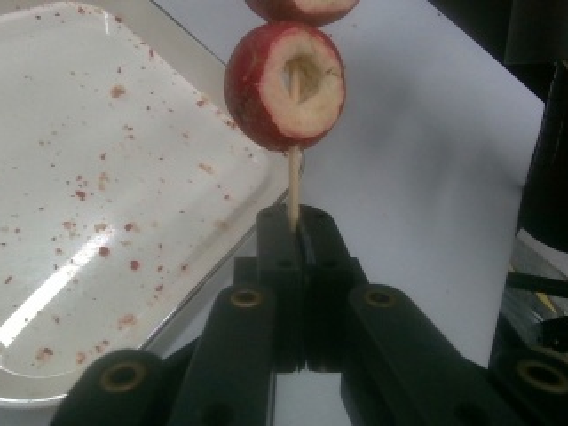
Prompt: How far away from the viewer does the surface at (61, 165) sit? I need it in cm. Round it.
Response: I'd estimate 13 cm.

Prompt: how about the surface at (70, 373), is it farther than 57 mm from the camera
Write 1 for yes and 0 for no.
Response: 1

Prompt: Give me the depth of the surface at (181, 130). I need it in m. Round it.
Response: Estimated at 0.17 m.

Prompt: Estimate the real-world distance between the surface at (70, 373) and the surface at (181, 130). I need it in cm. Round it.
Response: I'd say 11 cm.

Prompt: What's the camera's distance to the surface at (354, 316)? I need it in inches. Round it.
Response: 3 in or so.

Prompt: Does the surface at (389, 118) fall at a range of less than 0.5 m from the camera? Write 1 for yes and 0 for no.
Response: 1

